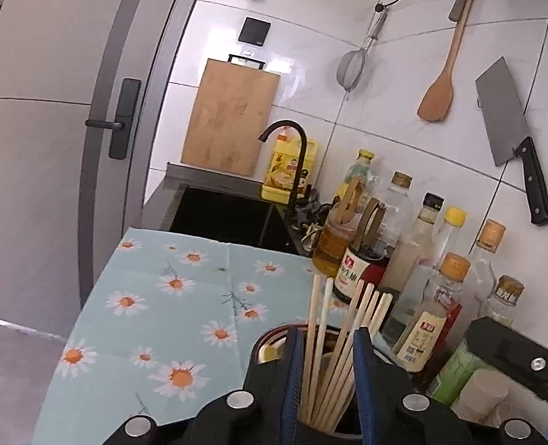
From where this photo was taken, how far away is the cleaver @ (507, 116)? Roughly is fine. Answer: 39 cm
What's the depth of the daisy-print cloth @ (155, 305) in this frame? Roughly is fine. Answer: 46 cm
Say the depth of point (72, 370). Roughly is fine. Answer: 30 cm
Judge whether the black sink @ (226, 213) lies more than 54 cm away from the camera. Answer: yes
